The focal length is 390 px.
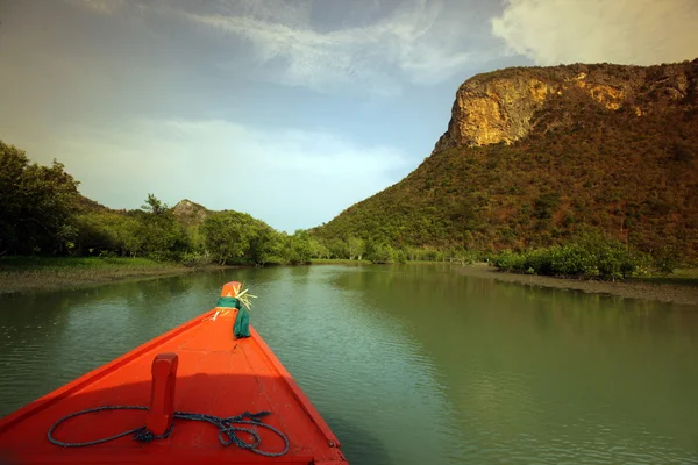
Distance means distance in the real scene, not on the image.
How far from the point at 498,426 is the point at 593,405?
2553 millimetres

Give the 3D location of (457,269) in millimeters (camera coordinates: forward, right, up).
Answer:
(54094, 15060, -5074)

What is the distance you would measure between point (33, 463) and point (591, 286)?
3278 cm

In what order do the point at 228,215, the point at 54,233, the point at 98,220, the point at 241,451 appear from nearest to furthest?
the point at 241,451, the point at 54,233, the point at 98,220, the point at 228,215

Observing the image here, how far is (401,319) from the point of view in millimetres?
16312

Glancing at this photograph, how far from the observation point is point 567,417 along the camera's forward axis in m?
7.18

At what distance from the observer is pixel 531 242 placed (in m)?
62.9

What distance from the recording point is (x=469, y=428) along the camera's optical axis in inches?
259

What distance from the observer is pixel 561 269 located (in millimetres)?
35125

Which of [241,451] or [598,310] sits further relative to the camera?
[598,310]

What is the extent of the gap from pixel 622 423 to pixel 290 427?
6.60 m

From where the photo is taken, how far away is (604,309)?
1938cm

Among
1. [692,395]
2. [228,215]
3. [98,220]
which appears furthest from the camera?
[228,215]

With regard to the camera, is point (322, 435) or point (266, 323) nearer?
point (322, 435)

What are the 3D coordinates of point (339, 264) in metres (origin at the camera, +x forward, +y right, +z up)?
(62.19, -1.57, -5.09)

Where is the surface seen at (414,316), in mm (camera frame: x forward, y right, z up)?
(16938, 2850, -3656)

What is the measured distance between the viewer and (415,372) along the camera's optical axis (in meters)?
9.44

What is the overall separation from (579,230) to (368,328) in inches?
2164

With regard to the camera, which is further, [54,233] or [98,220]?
[98,220]

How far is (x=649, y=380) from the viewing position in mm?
9281

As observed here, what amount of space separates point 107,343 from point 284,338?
4.86 meters

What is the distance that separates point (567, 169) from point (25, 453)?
8381 centimetres

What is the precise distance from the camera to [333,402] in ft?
24.1
